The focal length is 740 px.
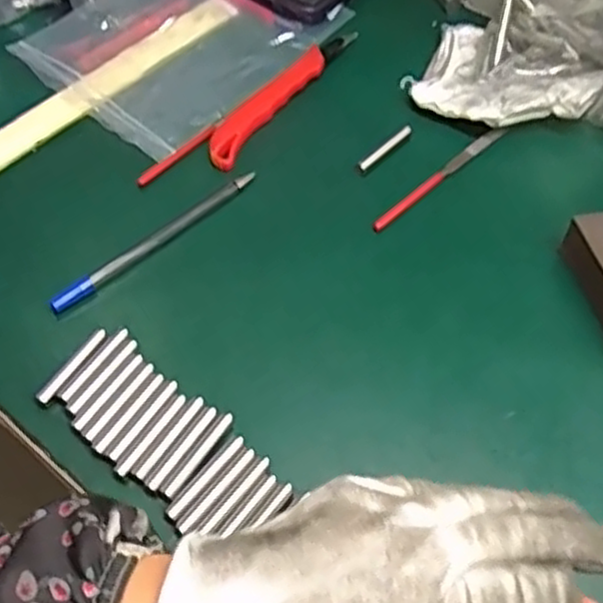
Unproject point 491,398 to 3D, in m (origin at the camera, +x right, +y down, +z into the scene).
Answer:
(0.092, 0.047, 0.362)

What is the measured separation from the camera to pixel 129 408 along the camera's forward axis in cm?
34.7

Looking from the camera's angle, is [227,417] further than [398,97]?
No

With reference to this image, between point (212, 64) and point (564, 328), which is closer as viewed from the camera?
point (564, 328)

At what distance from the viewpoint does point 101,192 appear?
44.1cm

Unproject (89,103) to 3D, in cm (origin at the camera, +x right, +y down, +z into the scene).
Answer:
(-14.1, -13.2, 49.4)

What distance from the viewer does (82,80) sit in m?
0.51

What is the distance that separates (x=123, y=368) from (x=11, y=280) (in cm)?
9.5

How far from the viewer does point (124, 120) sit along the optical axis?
48.0 cm

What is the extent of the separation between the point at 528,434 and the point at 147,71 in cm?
35.5

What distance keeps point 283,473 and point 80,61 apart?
0.34m

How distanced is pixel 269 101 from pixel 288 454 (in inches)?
9.76

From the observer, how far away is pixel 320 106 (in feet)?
1.60

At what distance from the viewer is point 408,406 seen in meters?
0.36

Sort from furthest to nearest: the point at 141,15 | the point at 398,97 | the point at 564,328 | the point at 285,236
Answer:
1. the point at 141,15
2. the point at 398,97
3. the point at 285,236
4. the point at 564,328

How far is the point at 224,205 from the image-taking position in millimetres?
442

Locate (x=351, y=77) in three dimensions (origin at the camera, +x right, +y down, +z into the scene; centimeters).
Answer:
(3.4, -15.2, 51.1)

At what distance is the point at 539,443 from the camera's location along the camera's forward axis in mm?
349

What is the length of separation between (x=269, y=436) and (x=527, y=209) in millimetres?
211

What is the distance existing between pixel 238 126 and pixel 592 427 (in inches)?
10.69

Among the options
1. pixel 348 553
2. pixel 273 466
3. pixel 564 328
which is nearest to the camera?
pixel 348 553

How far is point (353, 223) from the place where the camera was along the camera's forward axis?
0.43 meters

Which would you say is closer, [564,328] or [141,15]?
[564,328]
